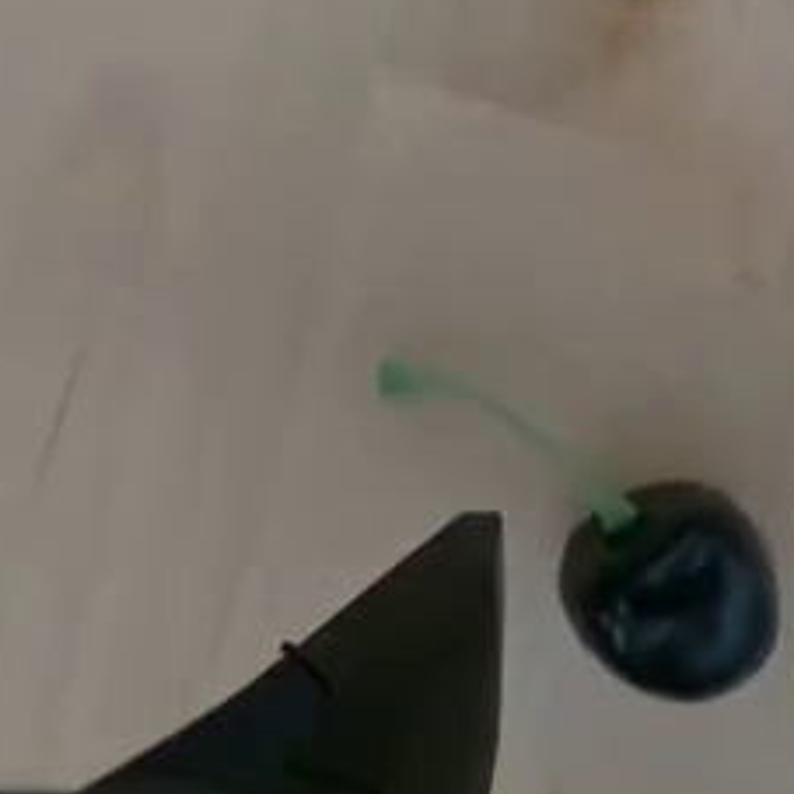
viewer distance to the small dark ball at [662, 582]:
12.0 cm
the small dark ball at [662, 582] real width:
2.2 cm
